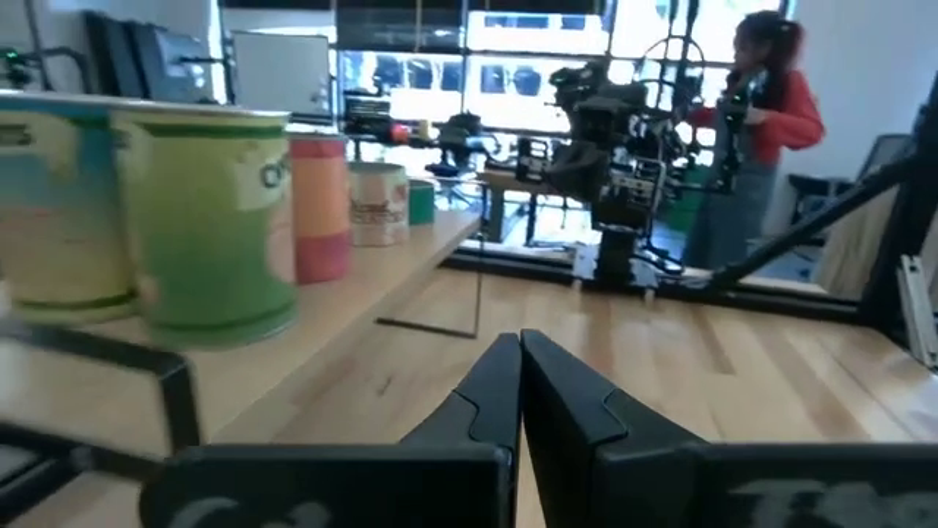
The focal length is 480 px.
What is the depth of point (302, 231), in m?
0.27
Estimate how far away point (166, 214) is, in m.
0.18
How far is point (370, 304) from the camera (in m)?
0.27
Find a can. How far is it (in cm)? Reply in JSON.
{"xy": [202, 154], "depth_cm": 18.1}
